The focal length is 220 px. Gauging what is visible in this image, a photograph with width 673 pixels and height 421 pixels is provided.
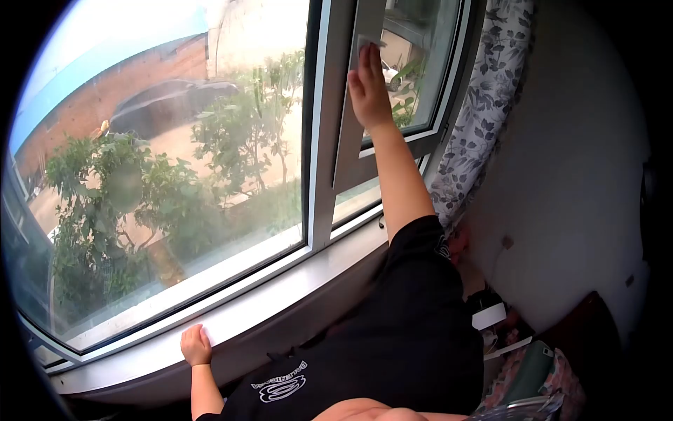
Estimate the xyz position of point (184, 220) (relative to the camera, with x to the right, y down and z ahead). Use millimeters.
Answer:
(-923, 58, 1143)

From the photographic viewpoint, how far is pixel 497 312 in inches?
24.72

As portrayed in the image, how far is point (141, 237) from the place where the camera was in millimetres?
1392

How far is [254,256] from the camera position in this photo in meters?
0.67

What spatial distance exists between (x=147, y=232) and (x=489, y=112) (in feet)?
7.51

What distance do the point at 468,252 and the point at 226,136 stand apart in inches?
79.11

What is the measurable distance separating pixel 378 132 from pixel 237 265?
0.56 metres

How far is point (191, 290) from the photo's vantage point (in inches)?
21.27

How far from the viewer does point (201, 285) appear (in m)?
0.55

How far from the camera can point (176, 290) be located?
544 mm

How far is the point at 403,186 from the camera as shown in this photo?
33.9 centimetres

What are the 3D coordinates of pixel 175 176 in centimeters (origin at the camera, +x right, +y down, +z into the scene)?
(-111.2, -25.0, 125.1)

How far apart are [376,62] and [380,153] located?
17.8cm

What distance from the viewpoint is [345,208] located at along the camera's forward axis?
34.43 inches

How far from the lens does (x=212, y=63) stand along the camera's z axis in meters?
4.68

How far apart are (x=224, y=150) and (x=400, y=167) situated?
59.23 inches

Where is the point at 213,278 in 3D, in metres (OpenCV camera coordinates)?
(-0.359, 0.209, 0.572)
